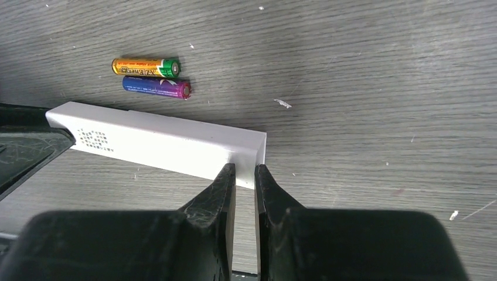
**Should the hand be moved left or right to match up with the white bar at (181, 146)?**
Left for the white bar at (181, 146).

